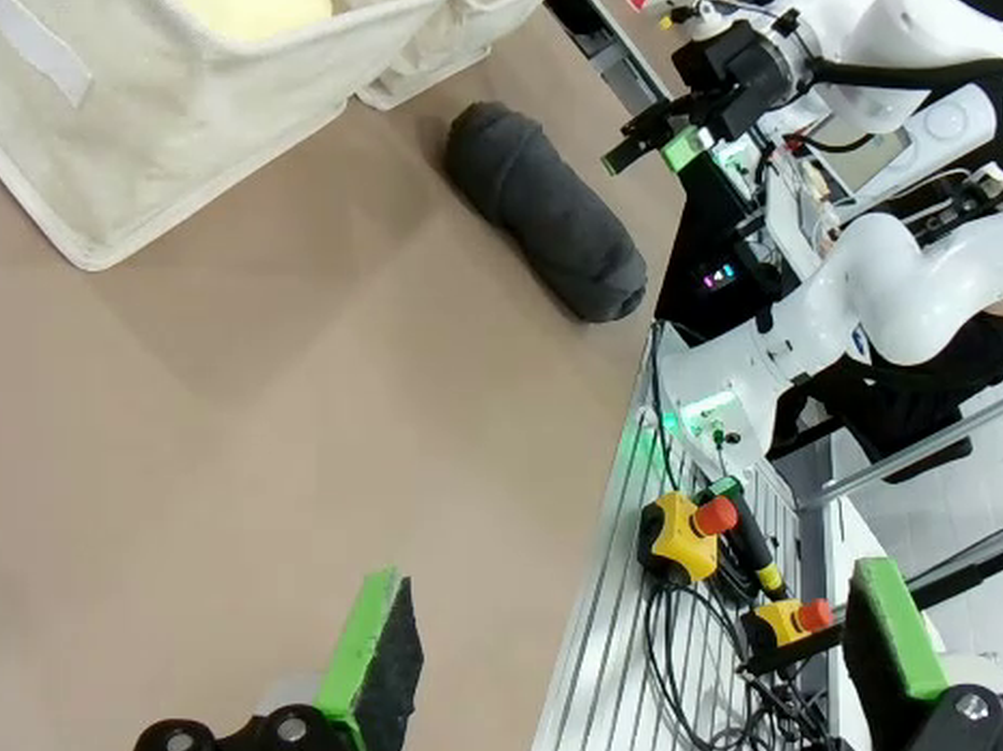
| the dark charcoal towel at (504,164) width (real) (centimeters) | 6.9 |
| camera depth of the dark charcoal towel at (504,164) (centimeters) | 58.1 |
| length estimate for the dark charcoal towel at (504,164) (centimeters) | 21.3 |
